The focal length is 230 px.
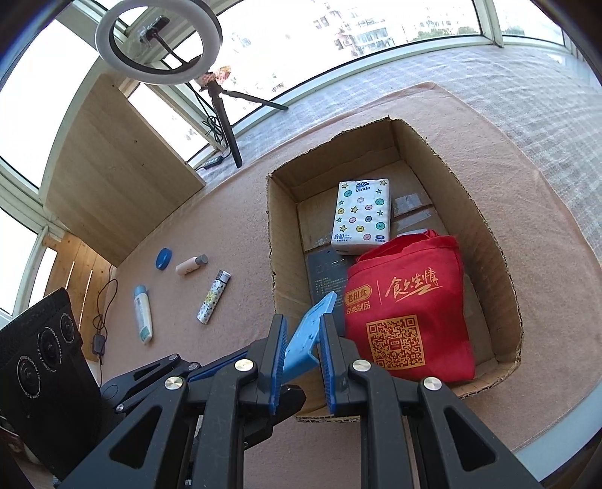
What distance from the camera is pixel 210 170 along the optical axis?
20.71 inches

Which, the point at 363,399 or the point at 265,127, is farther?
the point at 265,127

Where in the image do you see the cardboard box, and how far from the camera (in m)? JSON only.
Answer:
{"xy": [280, 241], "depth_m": 0.232}

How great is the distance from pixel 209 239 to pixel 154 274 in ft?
0.661

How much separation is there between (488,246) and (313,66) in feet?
1.872

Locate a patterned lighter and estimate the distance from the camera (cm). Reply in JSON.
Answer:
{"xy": [213, 297], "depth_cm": 30.8}

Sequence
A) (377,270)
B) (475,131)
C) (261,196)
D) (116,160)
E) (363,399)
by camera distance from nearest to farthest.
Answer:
(363,399), (377,270), (475,131), (261,196), (116,160)

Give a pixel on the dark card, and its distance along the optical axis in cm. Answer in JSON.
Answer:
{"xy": [326, 278], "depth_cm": 23.9}

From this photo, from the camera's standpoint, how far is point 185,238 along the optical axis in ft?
1.444

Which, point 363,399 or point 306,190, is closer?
point 363,399

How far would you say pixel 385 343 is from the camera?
14.2 cm

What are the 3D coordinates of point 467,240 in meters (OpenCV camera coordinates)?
(0.138, -0.017, 0.160)

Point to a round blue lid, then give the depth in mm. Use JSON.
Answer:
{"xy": [164, 258], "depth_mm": 435}

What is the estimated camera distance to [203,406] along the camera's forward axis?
6.3 centimetres

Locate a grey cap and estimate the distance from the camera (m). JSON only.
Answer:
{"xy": [202, 259], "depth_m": 0.352}

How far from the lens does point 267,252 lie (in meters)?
0.304

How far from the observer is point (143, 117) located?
0.346 meters

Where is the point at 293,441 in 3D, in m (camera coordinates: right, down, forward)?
(-0.009, 0.184, 0.185)

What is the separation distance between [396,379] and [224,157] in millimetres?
577

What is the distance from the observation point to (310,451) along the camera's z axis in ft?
0.568

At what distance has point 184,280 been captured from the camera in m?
0.381

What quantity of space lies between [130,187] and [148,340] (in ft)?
1.274

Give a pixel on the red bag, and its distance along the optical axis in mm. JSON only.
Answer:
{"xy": [406, 309], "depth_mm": 141}
